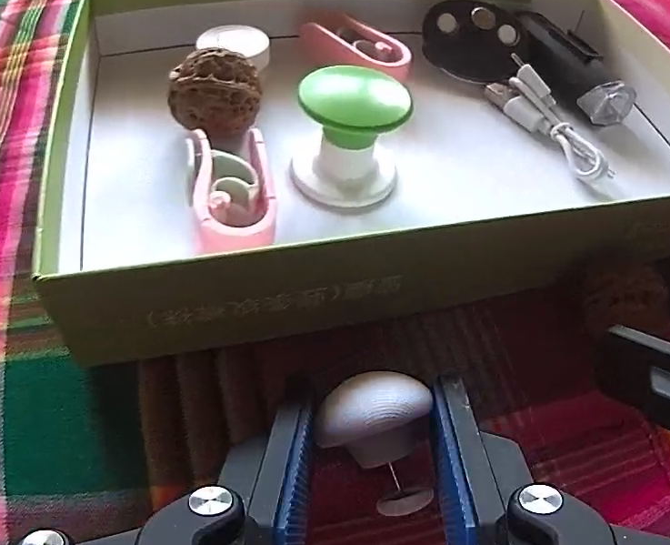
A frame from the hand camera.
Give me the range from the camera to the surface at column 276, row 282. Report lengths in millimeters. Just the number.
115
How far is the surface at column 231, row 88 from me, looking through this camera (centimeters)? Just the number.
16.2
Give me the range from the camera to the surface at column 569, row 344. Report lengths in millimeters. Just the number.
149
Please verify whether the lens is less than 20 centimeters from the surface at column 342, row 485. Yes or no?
yes
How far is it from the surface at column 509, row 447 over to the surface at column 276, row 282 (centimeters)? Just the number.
5.6
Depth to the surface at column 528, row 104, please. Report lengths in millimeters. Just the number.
202
